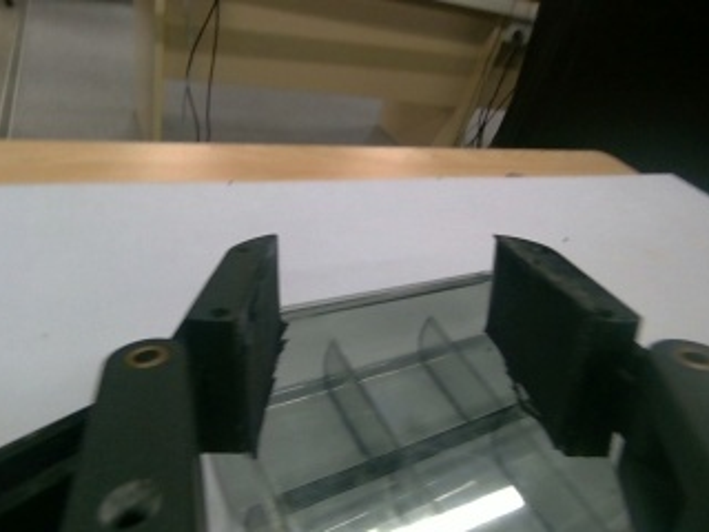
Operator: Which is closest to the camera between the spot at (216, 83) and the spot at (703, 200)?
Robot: the spot at (703, 200)
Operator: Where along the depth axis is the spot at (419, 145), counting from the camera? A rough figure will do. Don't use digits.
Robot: two hundred seventeen centimetres
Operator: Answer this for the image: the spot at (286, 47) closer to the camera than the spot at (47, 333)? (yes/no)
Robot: no
